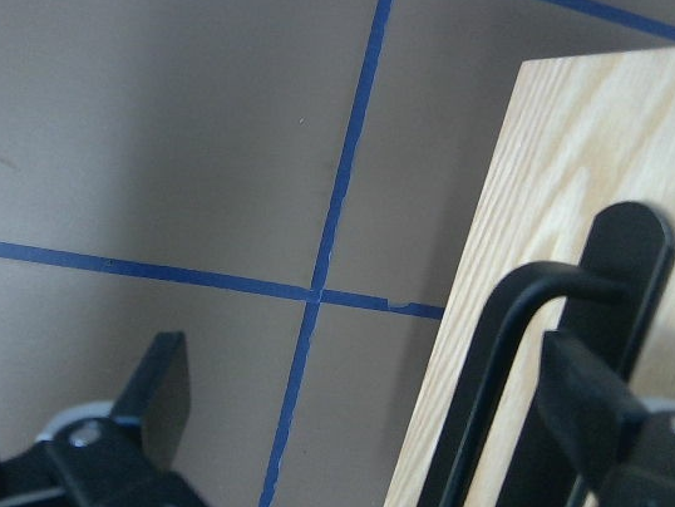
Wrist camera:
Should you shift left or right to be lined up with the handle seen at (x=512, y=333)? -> The handle seen at (x=512, y=333)? right.
